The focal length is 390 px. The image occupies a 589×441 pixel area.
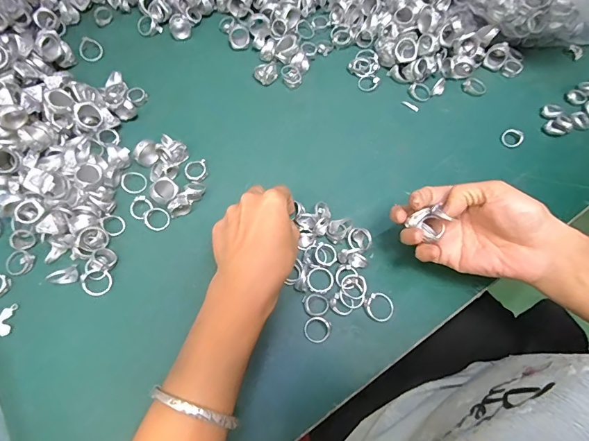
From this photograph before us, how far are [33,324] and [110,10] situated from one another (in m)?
0.383

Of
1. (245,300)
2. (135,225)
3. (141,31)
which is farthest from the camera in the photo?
(141,31)

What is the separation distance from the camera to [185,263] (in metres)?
0.370

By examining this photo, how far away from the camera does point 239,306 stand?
270 millimetres

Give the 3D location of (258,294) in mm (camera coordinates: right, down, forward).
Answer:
(-25, 52, 274)

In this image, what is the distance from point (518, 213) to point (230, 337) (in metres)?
0.229

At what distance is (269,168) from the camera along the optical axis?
1.352 feet

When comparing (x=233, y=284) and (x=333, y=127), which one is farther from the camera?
(x=333, y=127)

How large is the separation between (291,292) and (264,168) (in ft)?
0.446

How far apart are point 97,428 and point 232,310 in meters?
0.161

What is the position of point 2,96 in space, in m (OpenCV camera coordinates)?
(-0.277, -0.118, 0.369)

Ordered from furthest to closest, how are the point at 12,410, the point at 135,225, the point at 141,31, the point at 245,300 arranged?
the point at 141,31
the point at 135,225
the point at 12,410
the point at 245,300

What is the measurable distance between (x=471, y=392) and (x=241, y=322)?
0.700ft

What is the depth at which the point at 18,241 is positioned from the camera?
36.3cm

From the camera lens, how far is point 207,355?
0.845 feet

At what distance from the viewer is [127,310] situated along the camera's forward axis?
351 millimetres

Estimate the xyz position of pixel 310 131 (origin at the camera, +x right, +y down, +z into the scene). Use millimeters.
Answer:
(18, -99, 433)

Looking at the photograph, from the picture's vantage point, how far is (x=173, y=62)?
46.2 centimetres

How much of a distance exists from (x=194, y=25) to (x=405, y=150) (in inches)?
11.97

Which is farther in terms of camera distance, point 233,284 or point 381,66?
point 381,66

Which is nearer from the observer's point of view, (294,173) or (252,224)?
(252,224)

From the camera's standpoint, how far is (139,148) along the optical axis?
1.288 feet

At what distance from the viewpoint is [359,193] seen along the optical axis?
408 millimetres
